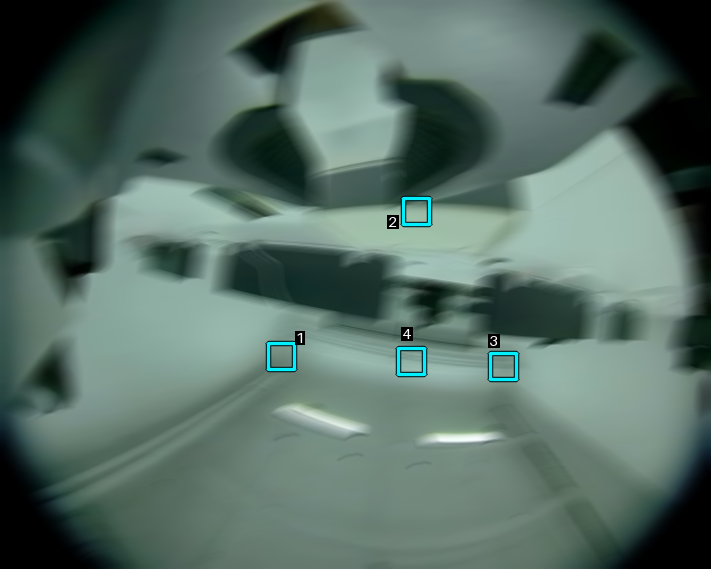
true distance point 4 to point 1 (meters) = 2.91
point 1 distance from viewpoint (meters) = 3.63
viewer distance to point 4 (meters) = 2.94
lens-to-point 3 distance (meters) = 2.64
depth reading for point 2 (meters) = 0.16
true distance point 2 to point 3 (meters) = 4.28
